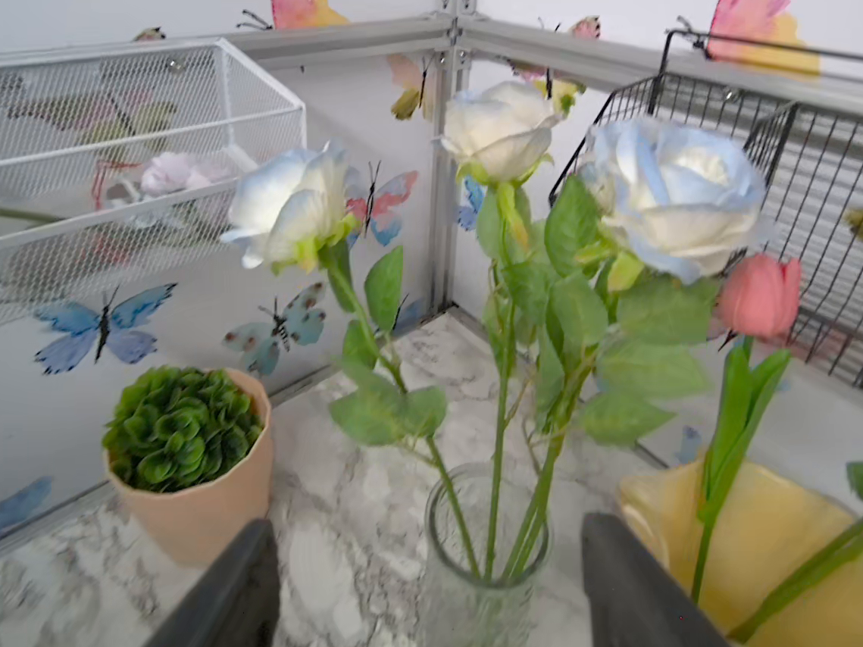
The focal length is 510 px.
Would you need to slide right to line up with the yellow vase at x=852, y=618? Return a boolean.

true

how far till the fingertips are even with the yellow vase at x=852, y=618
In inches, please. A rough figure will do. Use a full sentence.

Along the tool axis, the yellow vase at x=852, y=618 sits beyond the tool tip by 4 inches.

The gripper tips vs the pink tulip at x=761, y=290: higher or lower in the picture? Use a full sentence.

The gripper tips are lower in the picture.

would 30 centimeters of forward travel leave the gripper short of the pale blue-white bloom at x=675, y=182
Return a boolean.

false

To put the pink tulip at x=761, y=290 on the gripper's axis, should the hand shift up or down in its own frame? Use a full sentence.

In the gripper frame, pointing straight at the pink tulip at x=761, y=290 requires the gripper to move down.

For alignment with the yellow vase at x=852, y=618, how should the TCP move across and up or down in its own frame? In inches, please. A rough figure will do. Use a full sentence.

The sideways and vertical offset from the gripper's axis to the yellow vase at x=852, y=618 is 9 inches to the right and 7 inches down.

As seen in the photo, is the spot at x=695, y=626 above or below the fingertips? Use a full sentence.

The spot at x=695, y=626 appears below the fingertips in the photo.

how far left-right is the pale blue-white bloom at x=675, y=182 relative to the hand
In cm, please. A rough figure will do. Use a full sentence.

The left/right gap between the gripper fingers and the pale blue-white bloom at x=675, y=182 measures 11 centimeters to the right.

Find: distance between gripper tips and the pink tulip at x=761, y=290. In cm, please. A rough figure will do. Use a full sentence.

The gap between the jaw tips and the pink tulip at x=761, y=290 is about 26 centimeters.

